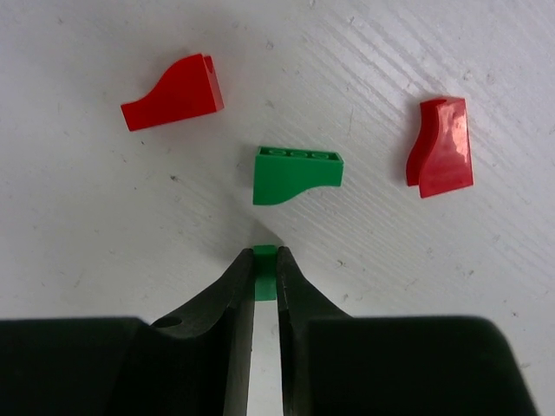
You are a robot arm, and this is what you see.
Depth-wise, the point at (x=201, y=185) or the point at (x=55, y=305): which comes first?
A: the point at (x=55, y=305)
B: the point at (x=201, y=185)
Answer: B
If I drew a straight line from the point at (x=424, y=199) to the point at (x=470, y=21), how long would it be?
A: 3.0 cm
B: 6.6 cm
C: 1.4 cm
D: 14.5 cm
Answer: B
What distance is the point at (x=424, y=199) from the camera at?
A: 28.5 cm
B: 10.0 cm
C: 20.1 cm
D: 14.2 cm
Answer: D
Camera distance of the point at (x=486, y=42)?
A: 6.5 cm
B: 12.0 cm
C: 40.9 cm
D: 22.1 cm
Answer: B
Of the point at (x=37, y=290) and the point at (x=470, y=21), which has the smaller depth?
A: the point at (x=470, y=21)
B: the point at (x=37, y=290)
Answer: A
